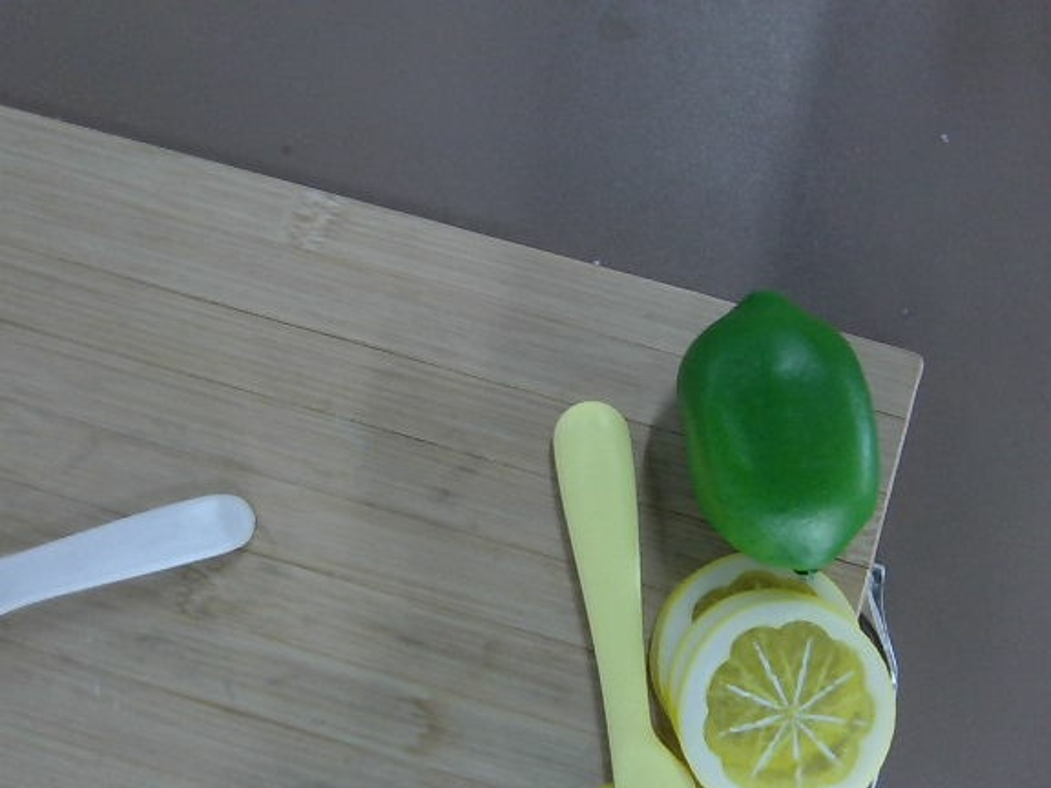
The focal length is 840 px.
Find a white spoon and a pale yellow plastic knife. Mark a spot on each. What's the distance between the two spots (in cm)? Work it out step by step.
White spoon: at (192, 529), depth ≈ 23.9 cm
Pale yellow plastic knife: at (593, 445), depth ≈ 24.2 cm
Difference across the image ≈ 11.6 cm
Depth difference = 24.2 - 23.9 = 0.3 cm
Total distance = sqrt(difference across the image^2 + depth difference^2) = sqrt(11.6^2 + 0.3^2) = 11.6 cm
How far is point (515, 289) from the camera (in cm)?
25.5
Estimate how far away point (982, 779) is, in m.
0.256
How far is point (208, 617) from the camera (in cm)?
24.9
